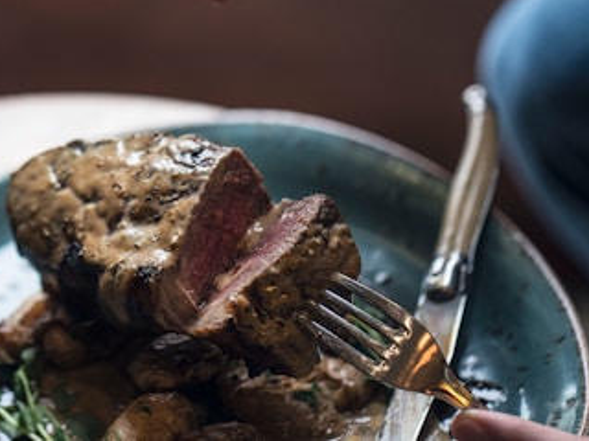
**Question:** real length of the steak located at (177, 241)?
**Answer:** About 117 mm

**Question:** Before I pick it up, is the fork wider than 60 mm? Answer yes or no.
**Answer:** No

**Question:** Is the steak located at (177, 241)'s width bigger than 200 mm? Answer yes or no.
**Answer:** No

**Question:** From this vantage point, how far off is the fork?
**Answer:** About 764 mm

